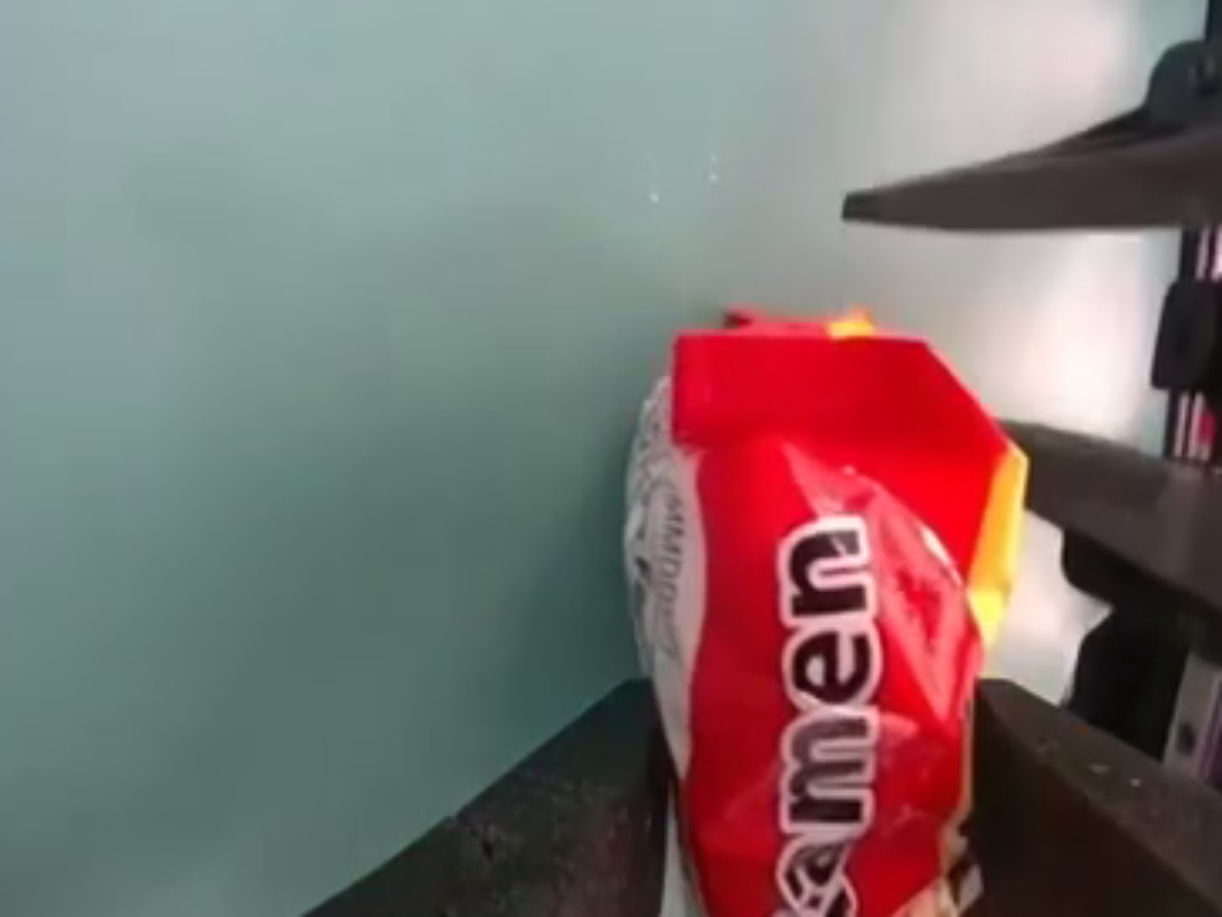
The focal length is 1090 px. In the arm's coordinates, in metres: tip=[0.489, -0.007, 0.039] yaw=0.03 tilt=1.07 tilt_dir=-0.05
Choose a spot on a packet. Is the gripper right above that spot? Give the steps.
Packet: pixel (814, 596)
Going straight down, the gripper lands at: (505, 632)
Gap right in the picture ≈ -0.014 m (as if seen from straight overhead; perspective puts the point's pixel right of the landing spot)
Gap up in the picture ≈ 0.021 m
Picture right, in the arm's axes = (cos(yaw), sin(yaw)) = (cos(0.03), sin(0.03)) = (1.000, 0.030)
Picture up, in the arm's axes = (-sin(yaw), cos(yaw)) = (-0.030, 1.000)
Move = gap right × picture right + gap up × picture up = -0.014 × (1.000, 0.030) + 0.021 × (-0.030, 1.000) = (-0.015, 0.021) m
New position = tip + move = (0.489, -0.007) + (-0.015, 0.021) = (0.474, 0.014) m
Distance to move = √((-0.015)² + 0.021²) = 0.026 m
Lined up (within 0.02 m)? 0.026 ≥ 0.02, so no
